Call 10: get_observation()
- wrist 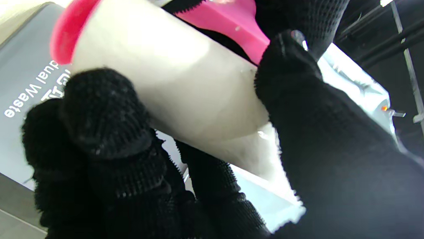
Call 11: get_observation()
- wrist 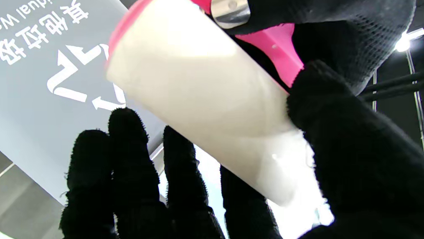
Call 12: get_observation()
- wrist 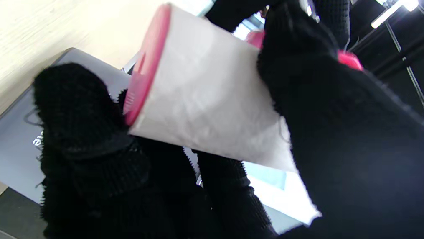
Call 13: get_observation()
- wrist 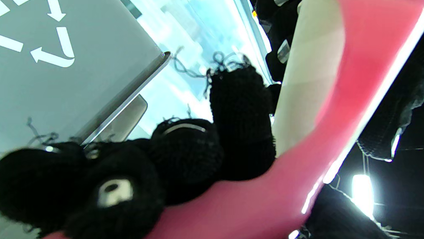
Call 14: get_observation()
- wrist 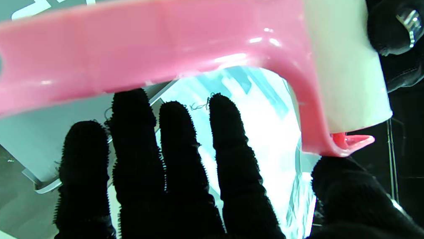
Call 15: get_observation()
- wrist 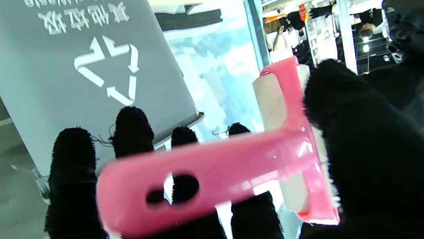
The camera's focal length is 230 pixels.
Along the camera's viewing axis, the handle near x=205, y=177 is 83 millimeters out.
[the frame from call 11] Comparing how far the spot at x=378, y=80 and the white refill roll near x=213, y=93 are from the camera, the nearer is the white refill roll near x=213, y=93.
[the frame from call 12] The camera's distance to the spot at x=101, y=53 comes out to 416 millimeters.
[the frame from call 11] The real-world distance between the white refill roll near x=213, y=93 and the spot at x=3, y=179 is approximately 448 millimeters.
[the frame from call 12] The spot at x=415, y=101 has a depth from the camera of 2780 millimeters.
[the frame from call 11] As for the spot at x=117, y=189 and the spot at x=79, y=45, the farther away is the spot at x=79, y=45.
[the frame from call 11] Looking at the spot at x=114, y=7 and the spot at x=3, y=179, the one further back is the spot at x=3, y=179.
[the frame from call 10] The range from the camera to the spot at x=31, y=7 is 252 millimeters.
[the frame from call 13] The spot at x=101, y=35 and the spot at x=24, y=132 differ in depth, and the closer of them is the spot at x=24, y=132.
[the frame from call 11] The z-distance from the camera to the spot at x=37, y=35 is 222 millimeters.
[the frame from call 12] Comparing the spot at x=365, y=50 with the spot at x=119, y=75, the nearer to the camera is the spot at x=119, y=75.
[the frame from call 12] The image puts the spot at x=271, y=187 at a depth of 628 millimeters.
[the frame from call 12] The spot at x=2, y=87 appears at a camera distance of 244 millimeters.
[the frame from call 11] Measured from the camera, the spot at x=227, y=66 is 84 millimeters away.
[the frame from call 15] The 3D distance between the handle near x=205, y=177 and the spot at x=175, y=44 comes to 730 millimeters.
